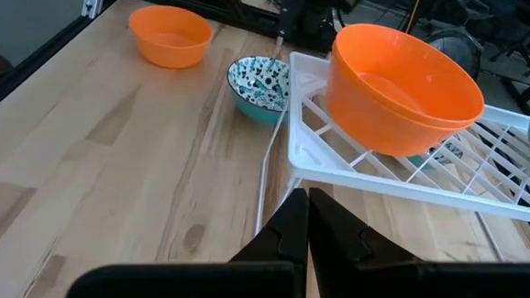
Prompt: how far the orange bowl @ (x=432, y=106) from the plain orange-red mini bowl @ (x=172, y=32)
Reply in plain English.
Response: I'd say 43.8 centimeters.

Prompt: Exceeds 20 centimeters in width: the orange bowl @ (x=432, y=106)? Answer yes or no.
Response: No

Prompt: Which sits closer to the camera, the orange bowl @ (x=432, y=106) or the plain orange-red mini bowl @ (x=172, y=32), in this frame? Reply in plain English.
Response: The orange bowl is closer.

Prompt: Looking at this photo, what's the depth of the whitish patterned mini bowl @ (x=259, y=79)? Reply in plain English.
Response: It's roughly 45.5 centimeters from the lens.

